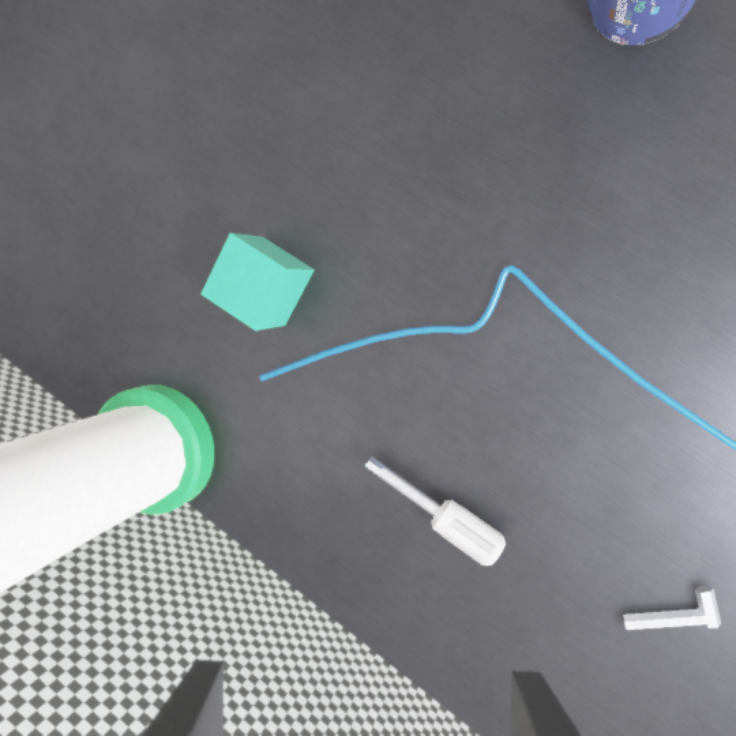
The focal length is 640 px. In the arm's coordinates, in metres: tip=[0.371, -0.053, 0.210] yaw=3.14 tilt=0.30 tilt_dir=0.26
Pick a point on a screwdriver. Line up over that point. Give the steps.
Screwdriver: at (449, 518)
Going straight down, the gripper lands at: (509, 410)
Gap right in the picture ≈ -0.030 m
Gap up in the picture ≈ -0.064 m
Picture right, in the arm's axes = (cos(yaw), sin(yaw)) = (cos(3.14), sin(3.14)) = (-1.000, 0.002)
Picture up, in the arm's axes = (-sin(yaw), cos(yaw)) = (-0.002, -1.000)
Move = gap right × picture right + gap up × picture up = -0.030 × (-1.000, 0.002) + (-0.064) × (-0.002, -1.000) = (0.030, 0.064) m
Goal = tip + move = (0.371, -0.053) + (0.030, 0.064) = (0.401, 0.011) m
Distance to move = √(0.030² + 0.064²) = 0.071 m
Lined up before moving (within 0.02 m)? 0.071 ≥ 0.02, so no
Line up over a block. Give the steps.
Block: at (256, 281)
Going straight down, the gripper lands at: (509, 410)
Gap right in the picture ≈ -0.145 m
Gap up in the picture ≈ 0.073 m
Picture right, in the arm's axes = (cos(yaw), sin(yaw)) = (cos(3.14), sin(3.14)) = (-1.000, 0.002)
Picture up, in the arm's axes = (-sin(yaw), cos(yaw)) = (-0.002, -1.000)
Move = gap right × picture right + gap up × picture up = -0.145 × (-1.000, 0.002) + 0.073 × (-0.002, -1.000) = (0.145, -0.073) m
Goal = tip + move = (0.371, -0.053) + (0.145, -0.073) = (0.516, -0.126) m
Distance to move = √(0.145² + (-0.073)²) = 0.162 m
Lined up before moving (within 0.02 m)? 0.162 ≥ 0.02, so no
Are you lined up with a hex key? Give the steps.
Hex key: at (680, 618)
Going straight down, the gripper lands at: (509, 410)
Gap right in the picture ≈ 0.101 m
Gap up in the picture ≈ -0.109 m
Picture right, in the arm's axes = (cos(yaw), sin(yaw)) = (cos(3.14), sin(3.14)) = (-1.000, 0.002)
Picture up, in the arm's axes = (-sin(yaw), cos(yaw)) = (-0.002, -1.000)
Move = gap right × picture right + gap up × picture up = 0.101 × (-1.000, 0.002) + (-0.109) × (-0.002, -1.000) = (-0.101, 0.109) m
Goal = tip + move = (0.371, -0.053) + (-0.101, 0.109) = (0.270, 0.056) m
Distance to move = √((-0.101)² + 0.109²) = 0.149 m
Lined up (within 0.02 m)? 0.149 ≥ 0.02, so no
